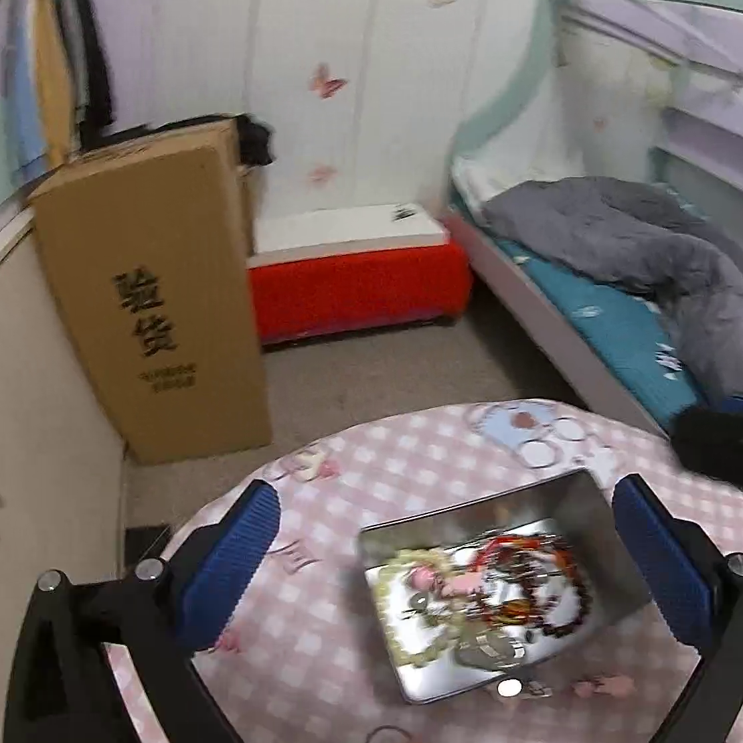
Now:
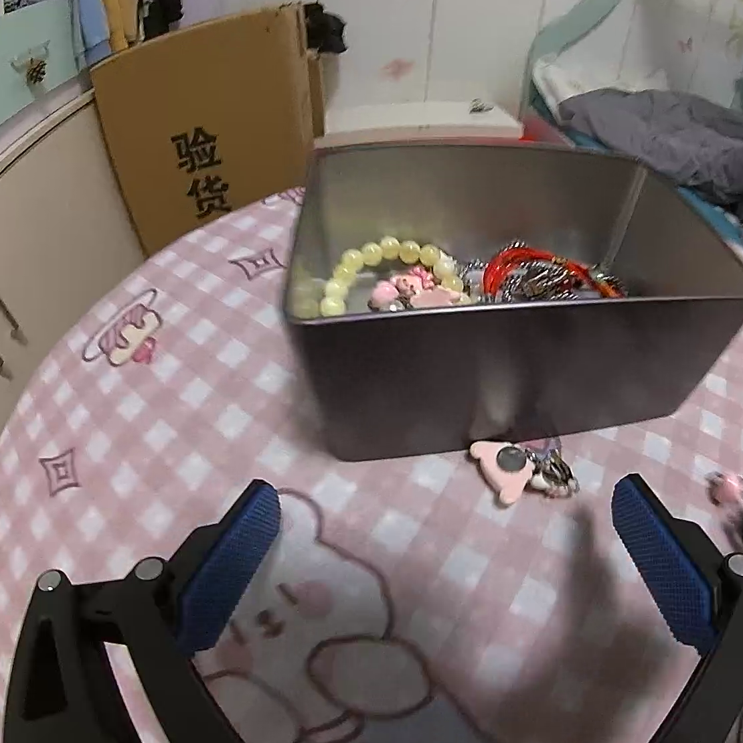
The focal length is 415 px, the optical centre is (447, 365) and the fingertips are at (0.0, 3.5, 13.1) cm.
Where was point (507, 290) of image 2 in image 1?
[489, 571]
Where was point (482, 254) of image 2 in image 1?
[462, 530]
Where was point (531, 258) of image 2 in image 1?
[502, 547]
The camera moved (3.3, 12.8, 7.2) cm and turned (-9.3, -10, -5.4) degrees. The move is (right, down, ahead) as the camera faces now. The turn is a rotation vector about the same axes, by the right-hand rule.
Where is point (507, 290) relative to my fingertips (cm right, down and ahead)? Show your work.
In image 1: (489, 571)
Lens distortion: too large to triangulate
Depth by eye: about 18.0 cm
Right of the camera = (x - centre x) * depth / focal length = (507 - 447) * 18.0 / 415 = 2.6 cm
Down from the camera = (y - centre y) * depth / focal length = (290 - 365) * 18.0 / 415 = -3.3 cm
From the fingertips = (right, down, depth) - fingertips = (2.6, -3.3, 18.0) - (0.0, 3.5, 13.1) = (2.6, -6.8, 4.9) cm
Between the fingers? no
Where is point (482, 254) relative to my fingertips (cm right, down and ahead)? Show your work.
In image 1: (462, 530)
Lens distortion: too large to triangulate
Depth by eye: about 19.1 cm
Right of the camera = (x - centre x) * depth / focal length = (482 - 447) * 19.1 / 415 = 1.6 cm
Down from the camera = (y - centre y) * depth / focal length = (254 - 365) * 19.1 / 415 = -5.1 cm
From the fingertips = (right, down, depth) - fingertips = (1.6, -5.1, 19.1) - (0.0, 3.5, 13.1) = (1.6, -8.6, 6.0) cm
Between the fingers? no
